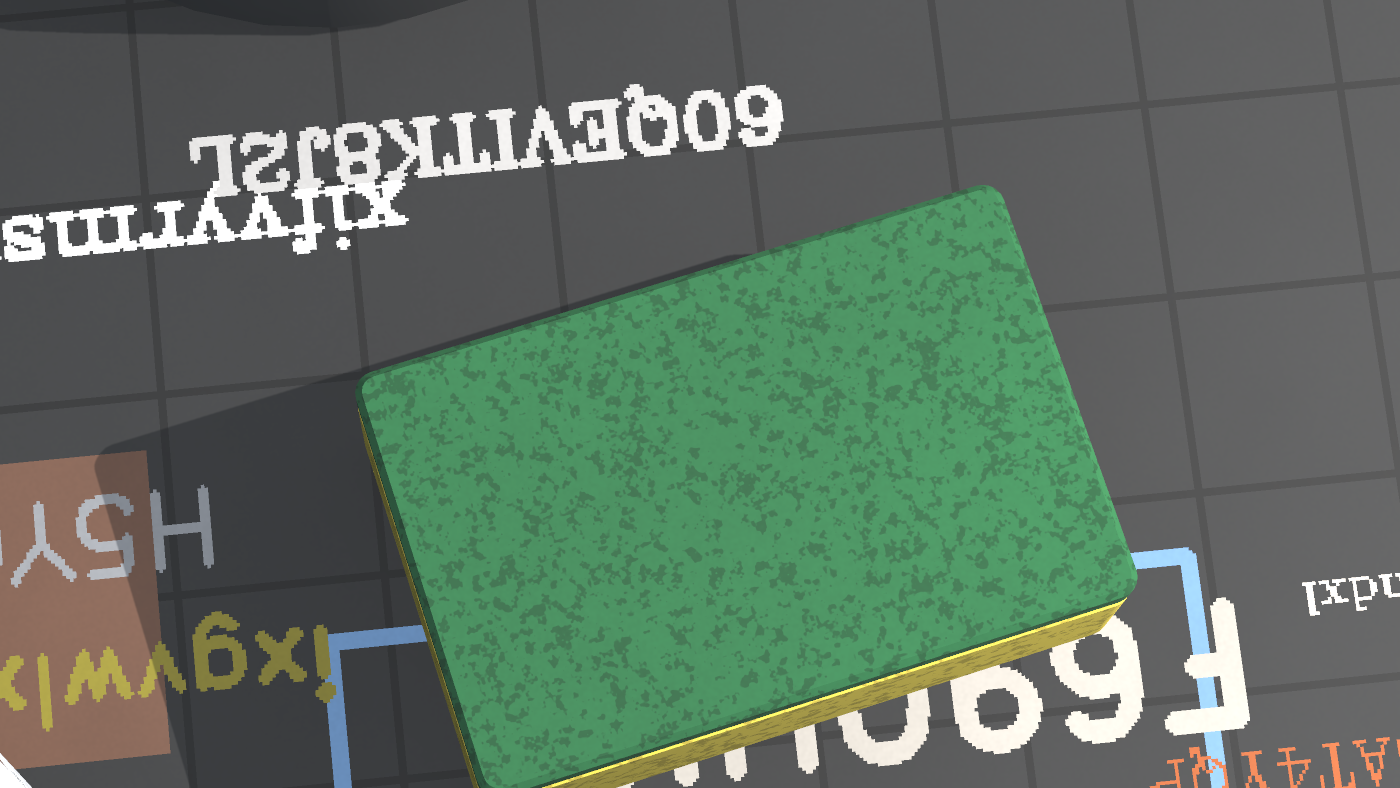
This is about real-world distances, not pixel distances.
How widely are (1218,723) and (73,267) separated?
0.186 metres

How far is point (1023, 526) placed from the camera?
1.854ft

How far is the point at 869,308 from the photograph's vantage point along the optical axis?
22.50 inches

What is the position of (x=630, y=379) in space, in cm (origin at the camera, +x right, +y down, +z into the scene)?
(-1.0, -0.2, 56.8)

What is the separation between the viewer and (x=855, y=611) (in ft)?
1.841

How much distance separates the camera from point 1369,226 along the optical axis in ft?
2.009

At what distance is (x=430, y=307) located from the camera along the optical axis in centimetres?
60.4

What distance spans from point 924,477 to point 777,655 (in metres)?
0.033

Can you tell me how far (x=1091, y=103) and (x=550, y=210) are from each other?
0.281 feet

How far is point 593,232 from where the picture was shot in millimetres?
607

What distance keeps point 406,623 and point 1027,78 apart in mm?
128

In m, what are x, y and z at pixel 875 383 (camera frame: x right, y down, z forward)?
(0.025, -0.002, 0.569)

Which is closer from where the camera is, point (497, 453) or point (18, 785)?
point (18, 785)

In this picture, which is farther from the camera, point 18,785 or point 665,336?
point 665,336

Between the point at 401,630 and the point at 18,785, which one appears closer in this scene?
the point at 18,785

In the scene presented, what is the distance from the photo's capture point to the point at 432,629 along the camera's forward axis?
0.559m

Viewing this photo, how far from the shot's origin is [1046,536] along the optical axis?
0.565m

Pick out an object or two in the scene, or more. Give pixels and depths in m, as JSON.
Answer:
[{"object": "sponge", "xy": [745, 499], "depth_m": 0.564}]
